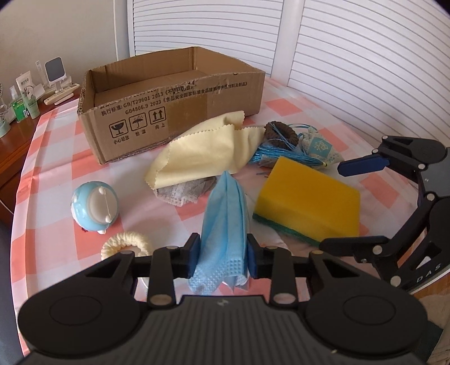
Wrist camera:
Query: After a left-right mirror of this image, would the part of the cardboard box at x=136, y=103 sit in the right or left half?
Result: Right.
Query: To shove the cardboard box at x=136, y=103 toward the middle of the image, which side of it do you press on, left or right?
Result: Left.
